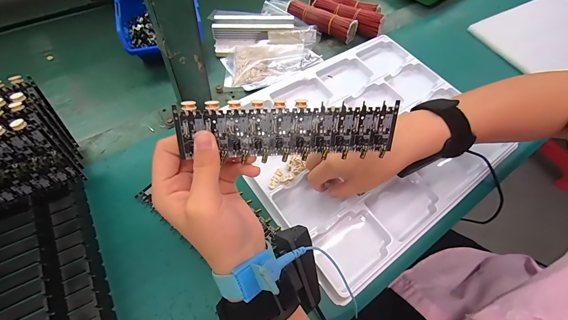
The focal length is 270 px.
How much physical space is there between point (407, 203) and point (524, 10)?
1.794 feet

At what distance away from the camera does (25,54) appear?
0.441 metres

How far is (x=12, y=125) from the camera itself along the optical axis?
0.756 ft

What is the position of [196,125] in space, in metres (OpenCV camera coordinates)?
(-0.062, -0.024, 0.194)

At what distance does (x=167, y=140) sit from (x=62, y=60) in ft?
1.282

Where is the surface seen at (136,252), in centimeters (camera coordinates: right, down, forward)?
(-15.4, 9.7, 28.6)

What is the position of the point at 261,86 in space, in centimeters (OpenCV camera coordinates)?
(-3.5, -11.4, 42.2)

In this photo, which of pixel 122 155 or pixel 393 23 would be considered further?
pixel 393 23

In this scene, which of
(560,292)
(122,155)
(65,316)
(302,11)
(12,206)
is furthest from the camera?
(302,11)

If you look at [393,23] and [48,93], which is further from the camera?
[393,23]

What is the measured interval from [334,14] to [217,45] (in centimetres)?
22.0

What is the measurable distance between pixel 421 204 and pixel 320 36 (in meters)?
0.350

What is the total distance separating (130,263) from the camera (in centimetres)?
28.1

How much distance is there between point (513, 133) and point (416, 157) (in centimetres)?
10.9

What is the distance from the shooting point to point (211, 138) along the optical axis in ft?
0.631

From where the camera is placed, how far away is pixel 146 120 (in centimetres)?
38.0

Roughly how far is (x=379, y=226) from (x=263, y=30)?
368mm

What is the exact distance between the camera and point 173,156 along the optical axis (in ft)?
0.657

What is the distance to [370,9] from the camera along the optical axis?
50.3cm

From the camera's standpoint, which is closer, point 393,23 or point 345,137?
point 345,137

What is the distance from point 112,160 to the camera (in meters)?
0.344

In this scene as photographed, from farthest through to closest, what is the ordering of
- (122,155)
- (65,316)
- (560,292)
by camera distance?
(122,155)
(65,316)
(560,292)

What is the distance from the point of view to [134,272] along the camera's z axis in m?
0.277
